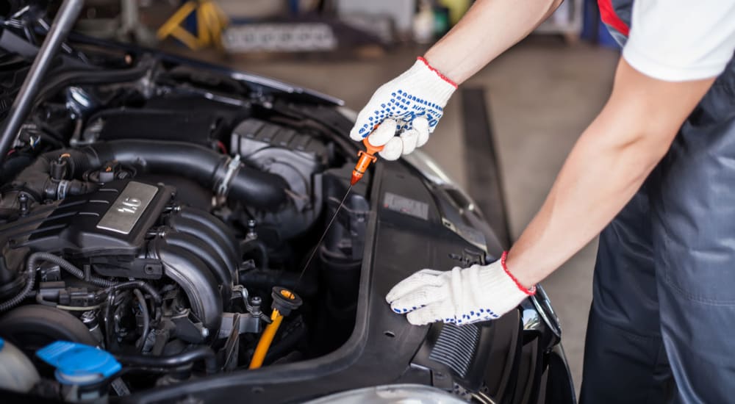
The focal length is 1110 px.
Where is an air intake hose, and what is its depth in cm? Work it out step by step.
Location: (196, 169)
Edges: (84, 148), (286, 194)
Size in the image = sqrt((286 - 84)^2 + (194 - 148)^2) = 207 px
Real size ≈ 34.2 cm
Depth = focal length * real size / size in the image = 1110 * 34.2 / 207 = 183.4 cm
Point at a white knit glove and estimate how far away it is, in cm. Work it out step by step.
Location: (459, 294)
Edges: (388, 301), (535, 286)
Size in the image = sqrt((535 - 388)^2 + (301 - 286)^2) = 148 px
Real size ≈ 20.1 cm
Depth = focal length * real size / size in the image = 1110 * 20.1 / 148 = 150.8 cm
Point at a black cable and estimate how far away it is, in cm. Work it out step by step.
Location: (173, 359)
Edges: (117, 361), (216, 358)
Size in the image = sqrt((216 - 117)^2 + (361 - 358)^2) = 99 px
Real size ≈ 12.5 cm
Depth = focal length * real size / size in the image = 1110 * 12.5 / 99 = 140.2 cm
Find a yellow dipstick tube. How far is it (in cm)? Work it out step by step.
Location: (276, 319)
Edges: (253, 368), (289, 290)
Size in the image = sqrt((289 - 253)^2 + (368 - 290)^2) = 86 px
Real size ≈ 12.1 cm
Depth = focal length * real size / size in the image = 1110 * 12.1 / 86 = 156.2 cm
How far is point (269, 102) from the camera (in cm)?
217.5
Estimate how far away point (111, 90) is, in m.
2.10
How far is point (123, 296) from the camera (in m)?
1.53
